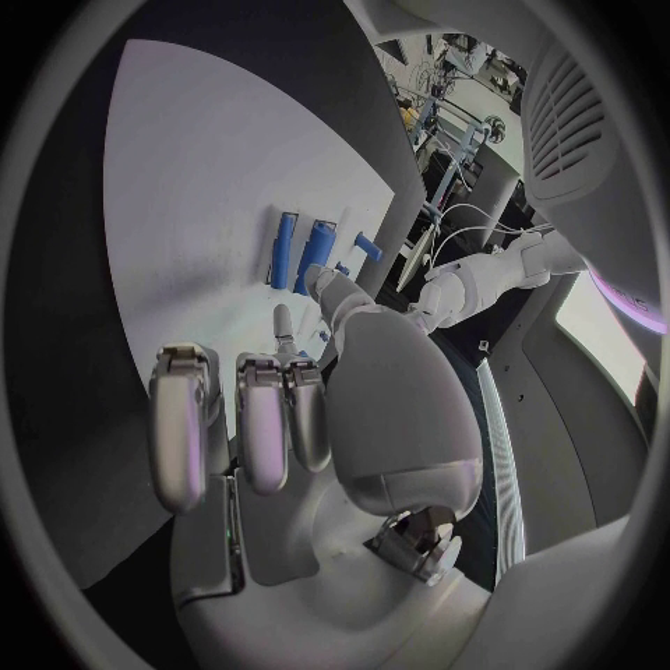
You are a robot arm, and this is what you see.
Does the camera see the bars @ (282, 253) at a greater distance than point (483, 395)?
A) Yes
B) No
B
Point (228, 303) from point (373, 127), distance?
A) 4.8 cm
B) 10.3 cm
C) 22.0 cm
C
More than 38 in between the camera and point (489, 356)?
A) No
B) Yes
B
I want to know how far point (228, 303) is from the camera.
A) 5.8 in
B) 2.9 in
A
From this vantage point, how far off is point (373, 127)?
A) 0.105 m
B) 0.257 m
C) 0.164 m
C
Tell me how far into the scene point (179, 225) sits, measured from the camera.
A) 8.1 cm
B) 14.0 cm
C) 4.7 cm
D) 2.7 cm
A
